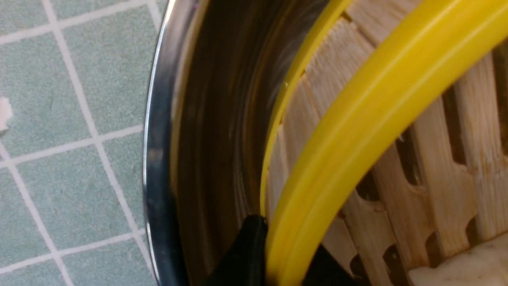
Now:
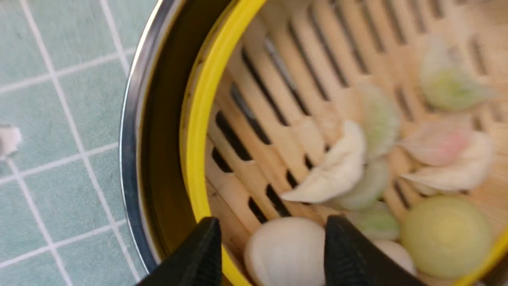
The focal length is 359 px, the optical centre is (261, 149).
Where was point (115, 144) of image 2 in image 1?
[139, 127]
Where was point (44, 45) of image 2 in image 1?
out of view
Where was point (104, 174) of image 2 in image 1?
[123, 167]
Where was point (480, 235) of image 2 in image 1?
out of view
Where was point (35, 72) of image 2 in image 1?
[30, 20]
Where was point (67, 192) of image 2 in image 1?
[74, 187]
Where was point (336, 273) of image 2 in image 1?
on the gripper
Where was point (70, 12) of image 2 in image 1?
out of view
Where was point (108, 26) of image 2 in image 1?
out of view
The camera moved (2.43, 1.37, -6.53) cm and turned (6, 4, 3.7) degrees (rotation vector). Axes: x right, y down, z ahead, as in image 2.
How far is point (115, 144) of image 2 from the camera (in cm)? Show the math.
Match in image 1: (139, 127)
Lens distortion: small
Without the rotation = (139, 127) rotated by (-6, -4, -3.7) degrees = (110, 173)
Shift in y = 173 - 144 = 29 px
Pixels from centre = 173 - 149 = 24 px
Depth = (focal length × move down - pixels from centre × move ahead) / shift = (359 × 1.37 - 24 × (-6.53)) / 29 = (491.83 - (-156.72)) / 29 = 648.55 / 29 = 22.4 cm
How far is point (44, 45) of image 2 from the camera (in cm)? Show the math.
Match in image 1: out of view, so can't triangulate
Depth by eye ≈ 20.7 cm
